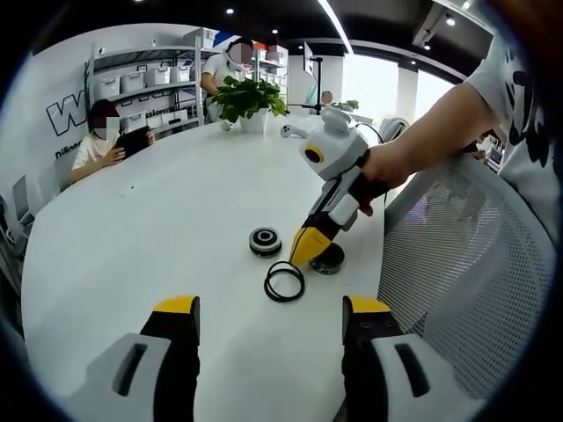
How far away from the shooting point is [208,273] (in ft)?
0.694

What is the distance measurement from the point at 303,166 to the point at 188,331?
1.564 feet

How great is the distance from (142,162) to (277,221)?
667 mm

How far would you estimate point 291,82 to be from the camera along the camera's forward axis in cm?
404.8

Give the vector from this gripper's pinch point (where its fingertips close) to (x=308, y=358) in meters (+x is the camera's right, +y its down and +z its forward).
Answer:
(0.023, 0.075, 0.018)

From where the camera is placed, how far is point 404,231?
10.52 inches

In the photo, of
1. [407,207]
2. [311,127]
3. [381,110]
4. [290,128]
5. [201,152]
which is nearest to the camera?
[407,207]

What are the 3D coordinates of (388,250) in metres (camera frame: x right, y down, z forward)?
(0.181, 0.060, 0.269)

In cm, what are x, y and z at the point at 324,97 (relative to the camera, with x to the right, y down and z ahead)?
(107.1, -283.2, 376.9)

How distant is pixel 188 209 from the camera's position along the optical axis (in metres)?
0.324

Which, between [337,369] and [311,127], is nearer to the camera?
[337,369]

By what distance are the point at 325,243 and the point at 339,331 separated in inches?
3.81

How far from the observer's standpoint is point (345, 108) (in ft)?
10.684

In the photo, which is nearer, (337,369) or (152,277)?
(337,369)

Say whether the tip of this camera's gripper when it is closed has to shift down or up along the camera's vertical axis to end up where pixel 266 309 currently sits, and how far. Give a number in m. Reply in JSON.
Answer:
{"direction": "down", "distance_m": 0.041}

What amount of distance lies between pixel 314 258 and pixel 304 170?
0.303 metres

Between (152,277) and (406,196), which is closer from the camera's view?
(152,277)

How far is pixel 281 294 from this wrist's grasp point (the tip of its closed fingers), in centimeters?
8.4

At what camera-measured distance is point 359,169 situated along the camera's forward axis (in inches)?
7.64

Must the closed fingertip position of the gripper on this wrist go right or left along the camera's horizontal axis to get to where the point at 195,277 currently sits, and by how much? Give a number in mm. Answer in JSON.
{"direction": "left", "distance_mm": 108}

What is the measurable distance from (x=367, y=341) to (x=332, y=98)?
5.307 metres

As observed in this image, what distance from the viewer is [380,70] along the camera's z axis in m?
3.197

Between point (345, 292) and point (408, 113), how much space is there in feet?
17.504

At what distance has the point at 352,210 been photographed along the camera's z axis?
19.1 centimetres

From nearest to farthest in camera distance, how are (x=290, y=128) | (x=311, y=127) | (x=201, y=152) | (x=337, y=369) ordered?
(x=337, y=369)
(x=201, y=152)
(x=290, y=128)
(x=311, y=127)

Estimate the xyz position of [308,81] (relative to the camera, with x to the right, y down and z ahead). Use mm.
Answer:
(742, -3464, 3911)

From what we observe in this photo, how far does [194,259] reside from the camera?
8.98 inches
